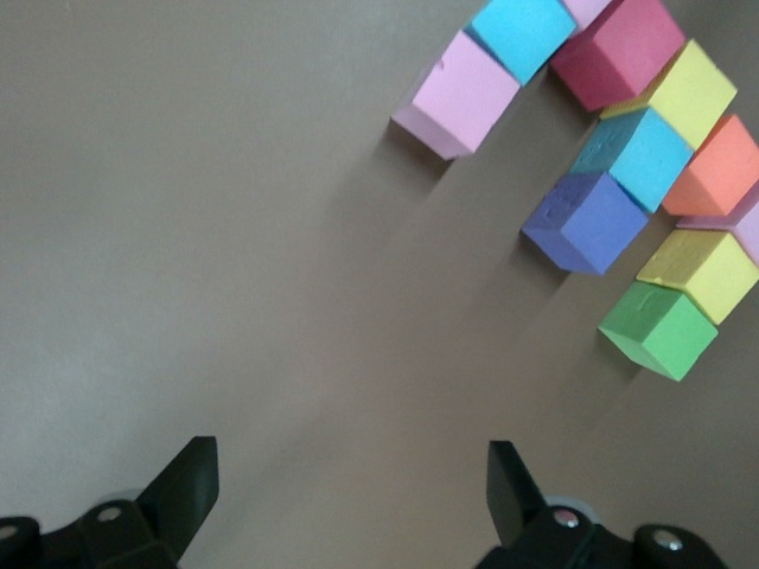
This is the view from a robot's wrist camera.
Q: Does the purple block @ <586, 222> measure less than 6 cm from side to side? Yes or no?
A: No.
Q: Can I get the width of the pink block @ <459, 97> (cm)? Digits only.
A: 6.1
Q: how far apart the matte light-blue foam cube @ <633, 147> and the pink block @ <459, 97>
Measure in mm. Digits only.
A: 153
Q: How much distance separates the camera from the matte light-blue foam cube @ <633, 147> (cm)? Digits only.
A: 36.4
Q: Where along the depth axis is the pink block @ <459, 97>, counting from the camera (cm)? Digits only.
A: 32.5
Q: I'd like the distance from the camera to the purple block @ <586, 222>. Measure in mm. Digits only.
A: 367
